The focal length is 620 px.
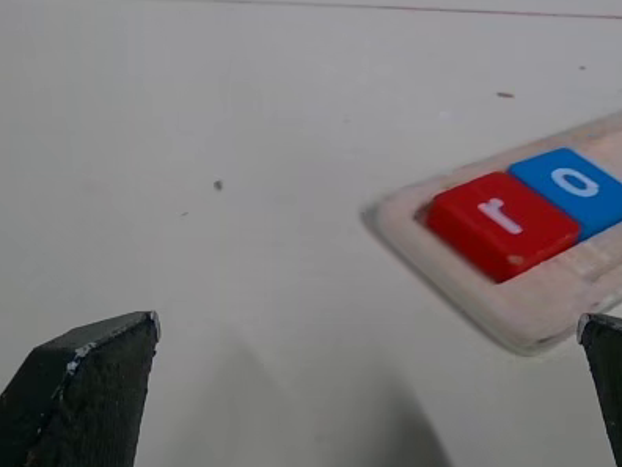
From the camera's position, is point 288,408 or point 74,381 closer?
point 74,381

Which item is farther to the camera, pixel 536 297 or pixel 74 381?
pixel 536 297

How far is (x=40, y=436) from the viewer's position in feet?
0.198

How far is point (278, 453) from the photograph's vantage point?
0.370 feet

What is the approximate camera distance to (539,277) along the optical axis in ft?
0.523

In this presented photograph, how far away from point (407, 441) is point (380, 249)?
0.062 m

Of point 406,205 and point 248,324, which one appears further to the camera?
point 406,205

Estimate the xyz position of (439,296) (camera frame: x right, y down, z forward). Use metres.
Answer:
(0.032, 0.016, 0.158)

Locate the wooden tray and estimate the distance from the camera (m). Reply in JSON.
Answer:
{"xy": [610, 260], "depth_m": 0.172}

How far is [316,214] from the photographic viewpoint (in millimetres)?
175

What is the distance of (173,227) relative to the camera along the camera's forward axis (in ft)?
0.532

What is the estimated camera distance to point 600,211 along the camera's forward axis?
0.178 meters

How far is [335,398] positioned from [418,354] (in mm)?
25

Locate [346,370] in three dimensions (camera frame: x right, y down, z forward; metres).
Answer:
(0.007, 0.030, 0.132)

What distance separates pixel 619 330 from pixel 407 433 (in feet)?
0.156

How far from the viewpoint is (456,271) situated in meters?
0.159

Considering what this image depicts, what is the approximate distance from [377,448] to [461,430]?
0.019 m

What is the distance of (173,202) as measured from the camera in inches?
6.71
